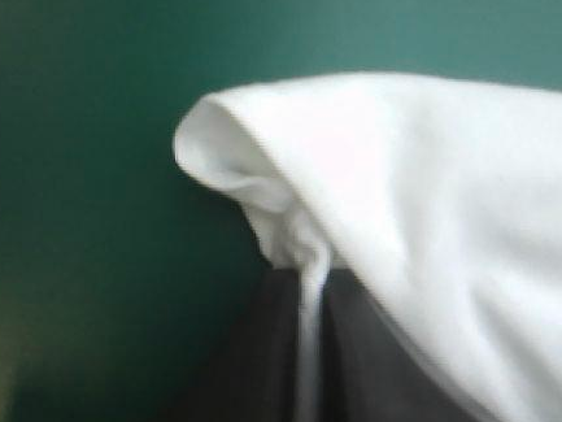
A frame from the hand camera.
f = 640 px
Can you tell how far the T-shirt located at (495, 244) is from the camera (cm)?
The camera is 10.2 centimeters from the T-shirt located at (495, 244).
Depth to the spot at pixel (105, 223), please. Measure in cm.
11.8 centimeters from the camera.
The spot at pixel (560, 129) is how far from the camera (cm)?
Depth: 10.4 centimeters.
Tell me the distance between the camera and the spot at pixel (101, 98). Measure in cm.
Approximately 11.8 centimeters.
So how far is the spot at pixel (105, 223) from the T-shirt located at (495, 244) (cm)?
About 6.7 centimeters, straight-line.
